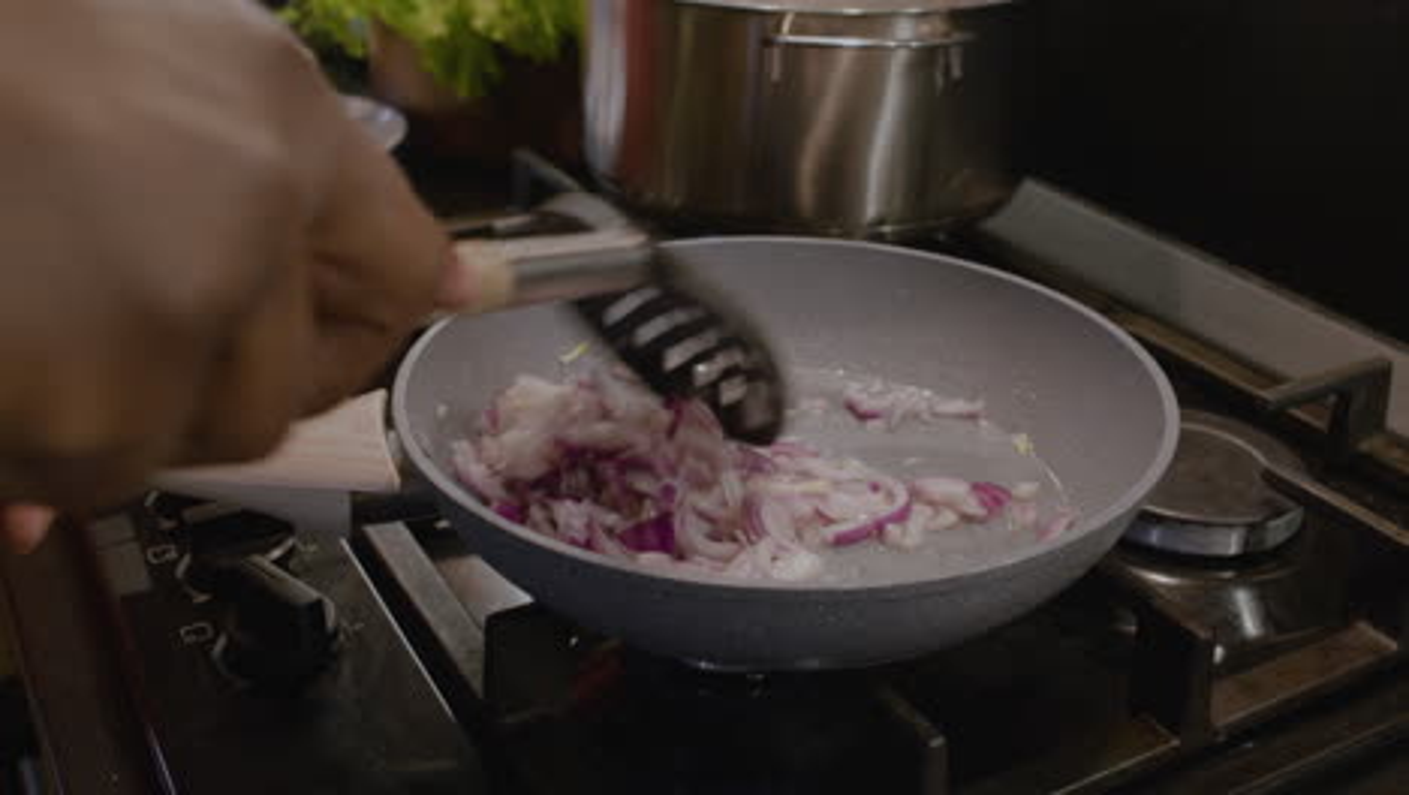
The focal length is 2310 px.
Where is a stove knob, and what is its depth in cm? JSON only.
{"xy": [272, 627], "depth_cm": 71.6}
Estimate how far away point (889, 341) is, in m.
0.880
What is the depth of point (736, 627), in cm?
64.8
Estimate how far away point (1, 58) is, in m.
0.498
